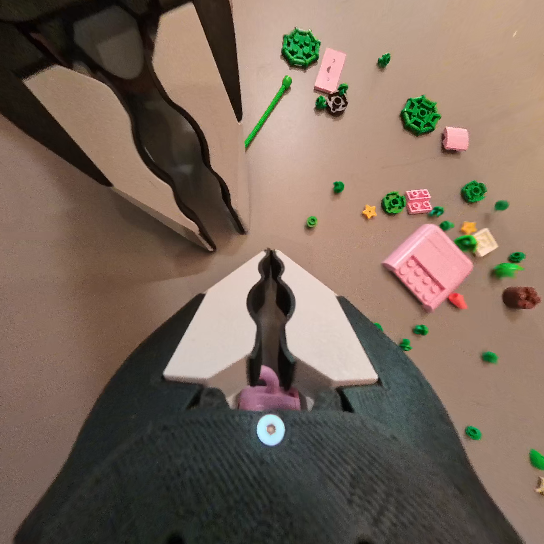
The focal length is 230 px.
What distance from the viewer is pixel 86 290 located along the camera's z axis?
15.2cm

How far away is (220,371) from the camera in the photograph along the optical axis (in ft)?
0.21

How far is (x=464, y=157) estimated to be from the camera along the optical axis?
17.6 cm

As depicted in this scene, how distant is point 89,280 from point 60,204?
5.6cm

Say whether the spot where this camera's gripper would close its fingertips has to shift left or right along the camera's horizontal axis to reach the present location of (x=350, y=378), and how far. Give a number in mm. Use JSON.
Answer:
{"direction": "right", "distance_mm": 22}

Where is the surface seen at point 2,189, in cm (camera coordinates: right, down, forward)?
(-18.0, -5.5, 15.3)

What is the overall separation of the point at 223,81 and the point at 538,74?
26.1 cm

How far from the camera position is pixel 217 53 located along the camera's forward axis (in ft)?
0.31

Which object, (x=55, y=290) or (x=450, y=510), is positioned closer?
(x=450, y=510)

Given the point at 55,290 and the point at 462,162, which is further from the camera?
the point at 462,162

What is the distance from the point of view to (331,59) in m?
0.17

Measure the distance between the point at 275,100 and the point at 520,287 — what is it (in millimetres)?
219

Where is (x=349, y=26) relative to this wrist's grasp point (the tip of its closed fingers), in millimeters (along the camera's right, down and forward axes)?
(60, -176, 24)

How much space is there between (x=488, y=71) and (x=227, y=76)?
220 mm

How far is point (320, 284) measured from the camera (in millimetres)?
102

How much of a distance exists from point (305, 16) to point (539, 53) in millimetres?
193

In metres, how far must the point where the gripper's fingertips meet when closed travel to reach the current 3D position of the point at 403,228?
0.10

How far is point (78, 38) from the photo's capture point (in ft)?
0.30

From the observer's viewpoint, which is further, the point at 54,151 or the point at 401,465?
the point at 54,151

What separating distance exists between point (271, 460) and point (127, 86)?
204mm

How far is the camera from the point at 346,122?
0.17m

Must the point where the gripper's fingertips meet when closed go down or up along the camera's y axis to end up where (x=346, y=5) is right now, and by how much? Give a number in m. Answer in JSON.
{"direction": "up", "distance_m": 0.194}

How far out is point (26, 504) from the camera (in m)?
0.14

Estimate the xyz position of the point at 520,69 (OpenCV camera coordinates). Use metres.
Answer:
(0.200, -0.163, 0.184)

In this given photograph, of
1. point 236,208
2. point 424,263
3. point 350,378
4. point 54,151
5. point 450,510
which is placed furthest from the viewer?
point 424,263

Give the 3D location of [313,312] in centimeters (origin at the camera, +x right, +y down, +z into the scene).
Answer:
(1.6, 1.5, 8.6)

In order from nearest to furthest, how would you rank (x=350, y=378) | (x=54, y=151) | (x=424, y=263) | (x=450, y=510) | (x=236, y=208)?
1. (x=450, y=510)
2. (x=350, y=378)
3. (x=54, y=151)
4. (x=236, y=208)
5. (x=424, y=263)
